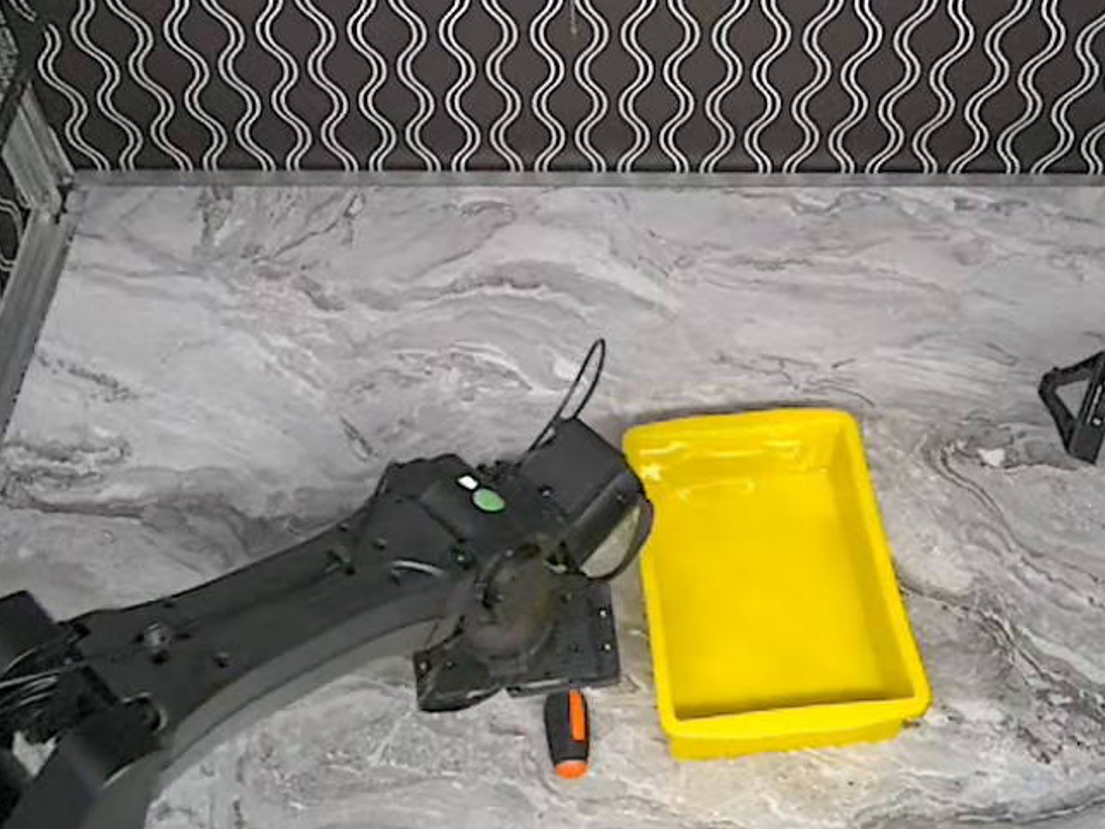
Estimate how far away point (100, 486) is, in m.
1.021
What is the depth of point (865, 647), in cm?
93.2
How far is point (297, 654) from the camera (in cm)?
52.1
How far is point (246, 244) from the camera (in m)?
1.179
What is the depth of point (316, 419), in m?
1.067
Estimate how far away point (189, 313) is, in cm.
113.4
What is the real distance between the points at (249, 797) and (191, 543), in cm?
20.8
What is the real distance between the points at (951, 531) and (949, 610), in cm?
6.5
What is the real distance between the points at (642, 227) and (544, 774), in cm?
51.5
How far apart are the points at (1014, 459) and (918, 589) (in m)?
0.148
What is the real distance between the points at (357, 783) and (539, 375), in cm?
36.3
